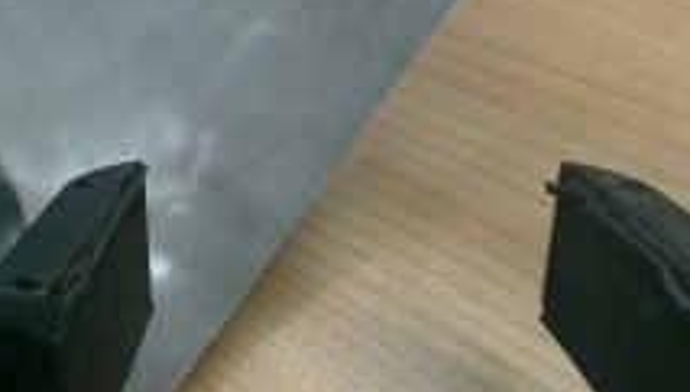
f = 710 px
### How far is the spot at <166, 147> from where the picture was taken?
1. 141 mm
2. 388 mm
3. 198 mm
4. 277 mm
1

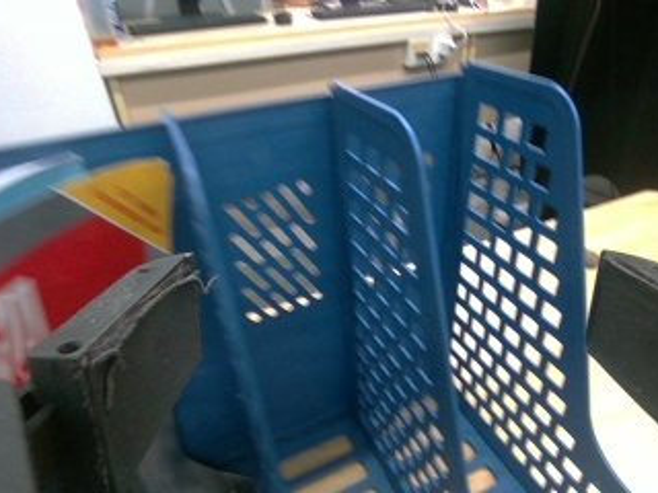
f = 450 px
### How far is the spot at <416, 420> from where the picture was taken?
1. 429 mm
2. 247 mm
2

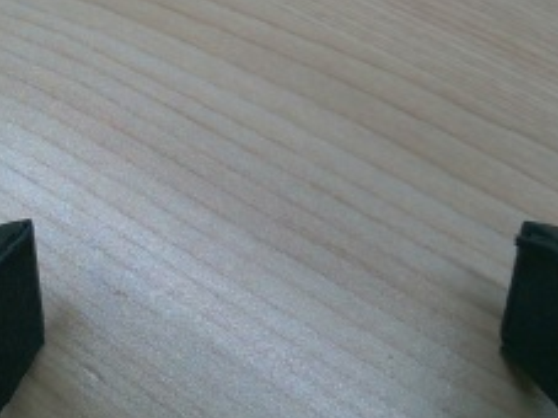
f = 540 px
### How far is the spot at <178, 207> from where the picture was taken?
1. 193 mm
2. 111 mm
2

